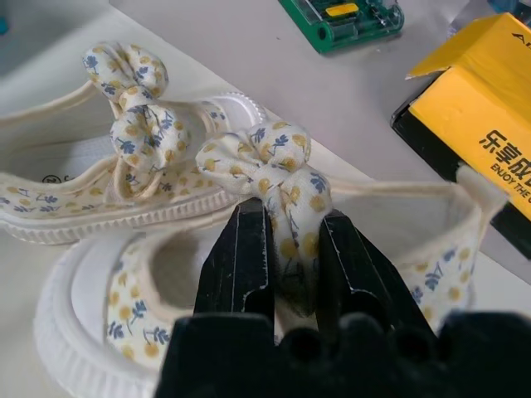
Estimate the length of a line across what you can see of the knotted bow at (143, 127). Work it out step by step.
Actual span ≈ 6.9 cm
Opposite edges: (122, 45), (157, 179)
Apparent span = √((157 - 122)² + (179 - 45)²) = 138 px
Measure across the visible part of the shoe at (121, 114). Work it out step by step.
Actual span ≈ 9.9 cm
Opposite edges: (107, 43), (144, 224)
Apparent span = √((144 - 107)² + (224 - 43)²) = 185 px
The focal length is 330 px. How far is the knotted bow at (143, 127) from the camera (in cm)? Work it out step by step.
Distance = focal length × actual span / apparent span = 330 × 6.9 / 138 = 16.5 cm
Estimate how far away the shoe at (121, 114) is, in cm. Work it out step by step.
Distance = focal length × actual span / apparent span = 330 × 9.9 / 185 = 17.7 cm
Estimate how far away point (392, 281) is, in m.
0.067
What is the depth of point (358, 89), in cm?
29.8
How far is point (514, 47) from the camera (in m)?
0.253
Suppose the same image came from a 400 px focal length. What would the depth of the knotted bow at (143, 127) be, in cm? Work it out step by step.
Distance = focal length × actual span / apparent span = 400 × 6.9 / 138 = 20.0 cm
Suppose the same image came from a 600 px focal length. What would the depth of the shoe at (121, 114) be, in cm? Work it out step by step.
Distance = focal length × actual span / apparent span = 600 × 9.9 / 185 = 32.1 cm
